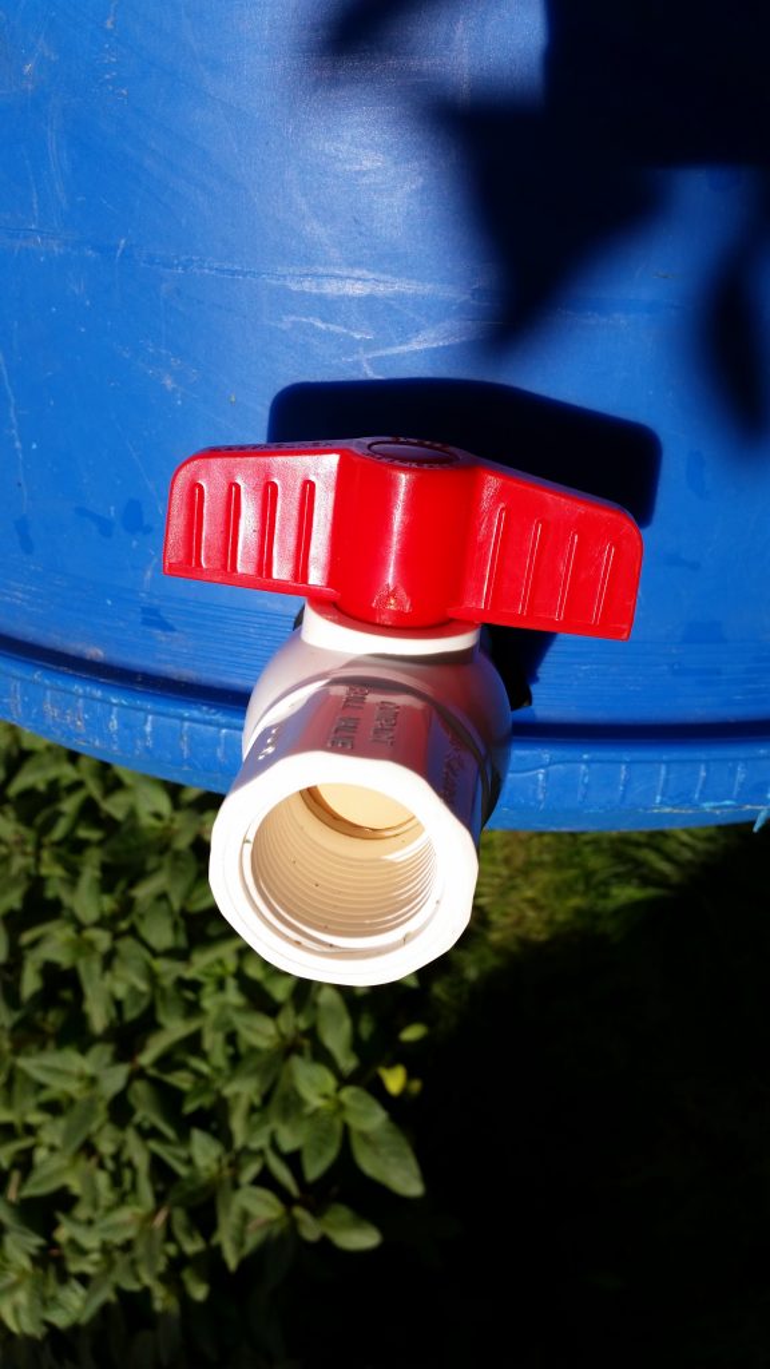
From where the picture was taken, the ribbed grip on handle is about 34.7cm away.
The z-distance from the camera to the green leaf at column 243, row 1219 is 51.6cm.
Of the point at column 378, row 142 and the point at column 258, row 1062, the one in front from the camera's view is the point at column 378, row 142.
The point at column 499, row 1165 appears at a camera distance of 60.5cm.
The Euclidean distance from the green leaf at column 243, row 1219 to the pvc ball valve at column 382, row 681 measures 22.9cm.
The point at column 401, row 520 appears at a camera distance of 34.6cm.
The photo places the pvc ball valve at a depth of 33.9cm.
